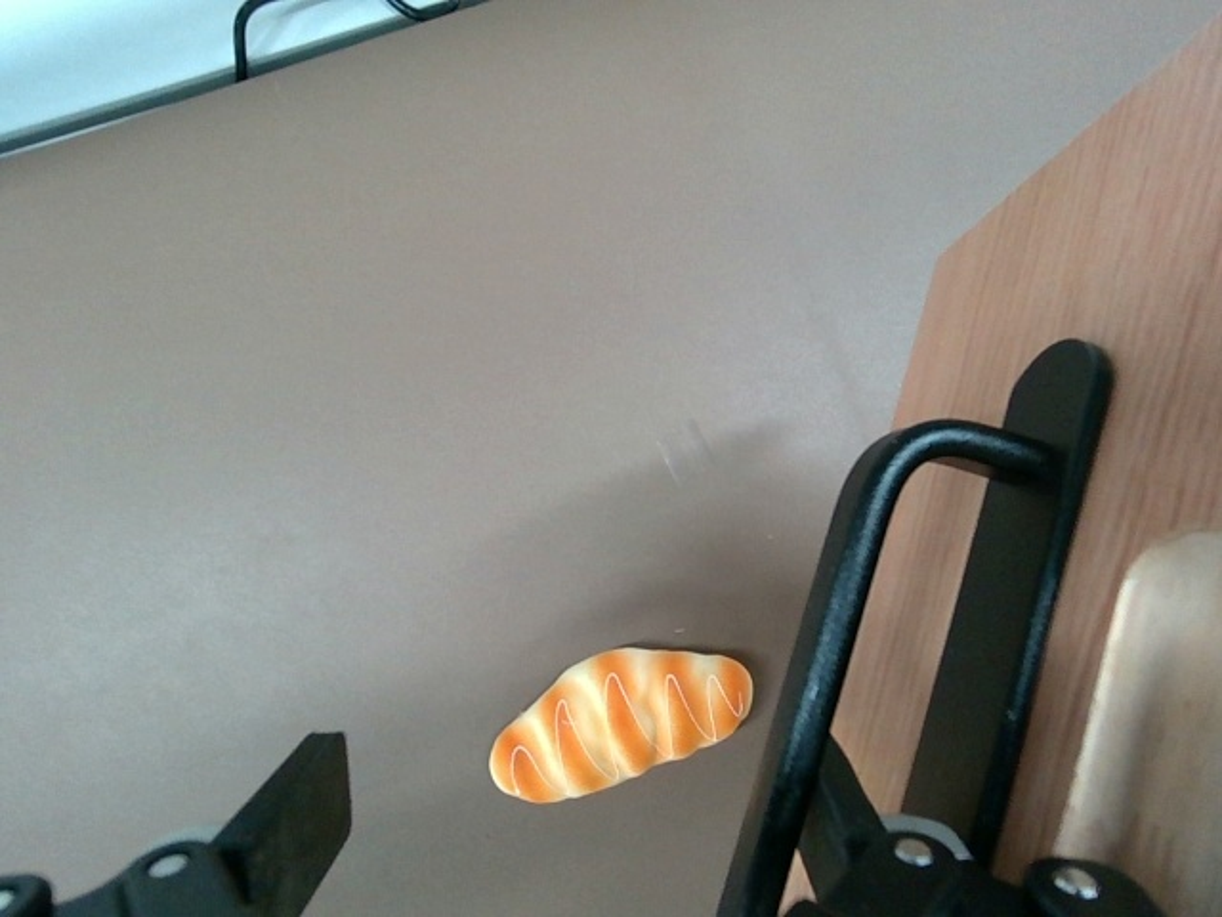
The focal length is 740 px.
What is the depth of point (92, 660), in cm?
38.9
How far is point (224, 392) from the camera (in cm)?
39.9
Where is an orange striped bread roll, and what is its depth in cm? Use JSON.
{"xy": [623, 726], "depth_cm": 35.8}
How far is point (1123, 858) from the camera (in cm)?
10.2
